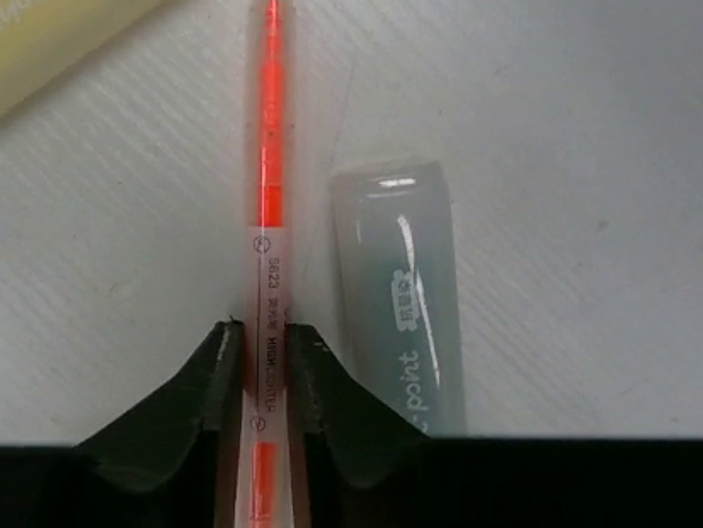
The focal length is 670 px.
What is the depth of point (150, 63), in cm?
13.6
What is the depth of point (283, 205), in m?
0.142
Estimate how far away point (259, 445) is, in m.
0.151
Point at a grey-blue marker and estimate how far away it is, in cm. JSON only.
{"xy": [405, 290], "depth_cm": 13.4}
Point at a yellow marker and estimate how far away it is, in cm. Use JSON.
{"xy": [82, 0], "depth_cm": 12.3}
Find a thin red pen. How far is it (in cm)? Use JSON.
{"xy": [268, 179], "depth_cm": 13.9}
